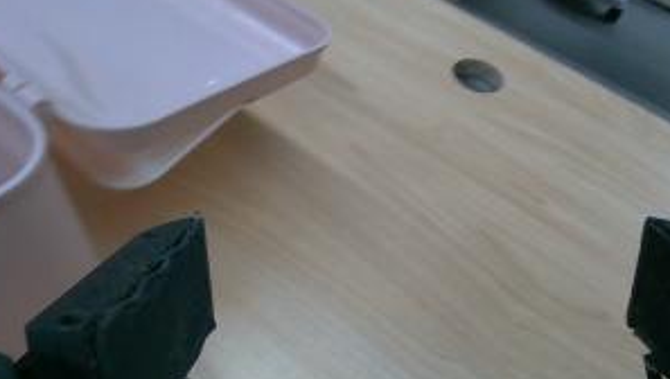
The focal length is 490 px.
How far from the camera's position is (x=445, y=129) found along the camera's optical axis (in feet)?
1.31

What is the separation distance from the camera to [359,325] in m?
0.28

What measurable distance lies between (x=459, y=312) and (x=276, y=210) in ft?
0.45

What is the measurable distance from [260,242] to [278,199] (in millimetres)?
37

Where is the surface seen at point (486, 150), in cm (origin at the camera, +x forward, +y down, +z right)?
(39.2, -3.2, 12.4)

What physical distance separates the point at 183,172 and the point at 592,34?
1.67 metres

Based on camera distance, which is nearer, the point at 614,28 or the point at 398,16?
the point at 398,16

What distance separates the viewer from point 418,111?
412mm

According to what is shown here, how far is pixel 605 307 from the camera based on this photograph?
30.8 centimetres

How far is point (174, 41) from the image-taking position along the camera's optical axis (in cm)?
30.0

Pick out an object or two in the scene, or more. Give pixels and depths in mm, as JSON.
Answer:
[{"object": "lid", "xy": [127, 39], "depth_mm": 297}]

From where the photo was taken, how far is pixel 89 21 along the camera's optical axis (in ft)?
0.99

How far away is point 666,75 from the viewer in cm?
151.2

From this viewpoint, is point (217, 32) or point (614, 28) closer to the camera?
point (217, 32)

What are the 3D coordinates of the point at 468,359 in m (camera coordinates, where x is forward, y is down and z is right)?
(0.277, 0.100, 0.078)

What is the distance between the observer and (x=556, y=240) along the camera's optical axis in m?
0.34

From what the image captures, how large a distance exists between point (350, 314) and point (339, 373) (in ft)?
0.12

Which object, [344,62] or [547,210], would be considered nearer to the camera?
[547,210]
